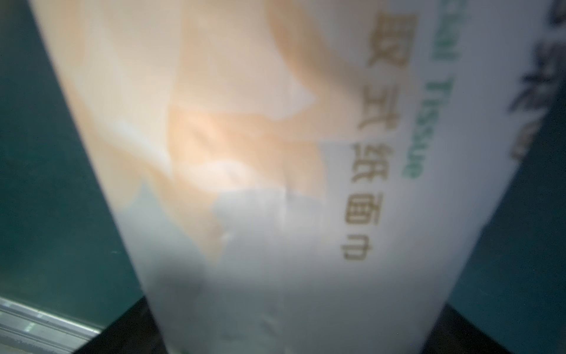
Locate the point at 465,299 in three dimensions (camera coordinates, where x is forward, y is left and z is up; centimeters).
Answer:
(12.1, -11.3, -7.5)

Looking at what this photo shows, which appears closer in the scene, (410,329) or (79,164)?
(410,329)

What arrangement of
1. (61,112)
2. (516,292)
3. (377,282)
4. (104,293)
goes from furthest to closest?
(104,293) > (516,292) > (61,112) > (377,282)

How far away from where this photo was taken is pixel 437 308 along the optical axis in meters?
0.07

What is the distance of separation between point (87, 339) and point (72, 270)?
0.08m

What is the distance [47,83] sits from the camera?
86 millimetres

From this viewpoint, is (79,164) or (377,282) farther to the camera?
(79,164)

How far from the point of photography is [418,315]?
6.4 centimetres

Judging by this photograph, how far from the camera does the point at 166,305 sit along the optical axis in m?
0.06

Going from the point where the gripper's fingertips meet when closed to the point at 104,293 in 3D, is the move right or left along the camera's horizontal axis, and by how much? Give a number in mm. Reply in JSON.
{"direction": "left", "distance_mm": 127}

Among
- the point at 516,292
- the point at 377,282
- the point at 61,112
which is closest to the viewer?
the point at 377,282

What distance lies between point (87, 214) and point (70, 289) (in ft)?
0.24

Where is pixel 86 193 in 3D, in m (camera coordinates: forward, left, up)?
(0.108, 0.107, -0.012)

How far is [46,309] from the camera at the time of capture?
15.3 centimetres

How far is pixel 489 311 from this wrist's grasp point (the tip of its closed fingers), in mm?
136

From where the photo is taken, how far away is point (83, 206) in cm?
11.2

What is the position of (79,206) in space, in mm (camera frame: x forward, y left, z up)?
(112, 115, -19)

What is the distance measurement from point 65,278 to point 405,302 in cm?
20.5

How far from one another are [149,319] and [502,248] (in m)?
0.17

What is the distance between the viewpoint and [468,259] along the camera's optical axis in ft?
0.36

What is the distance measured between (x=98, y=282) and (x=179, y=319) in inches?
4.89

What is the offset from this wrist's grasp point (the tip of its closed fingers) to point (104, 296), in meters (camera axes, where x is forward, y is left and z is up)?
(0.047, 0.129, -0.035)

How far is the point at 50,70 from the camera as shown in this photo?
0.08 metres

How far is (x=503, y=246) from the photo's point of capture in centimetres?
10.5

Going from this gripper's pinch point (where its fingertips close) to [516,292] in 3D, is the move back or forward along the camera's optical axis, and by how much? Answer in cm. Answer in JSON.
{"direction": "forward", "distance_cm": 2.2}

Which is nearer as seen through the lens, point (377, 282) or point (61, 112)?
point (377, 282)

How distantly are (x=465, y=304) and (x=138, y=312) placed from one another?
17.4 cm
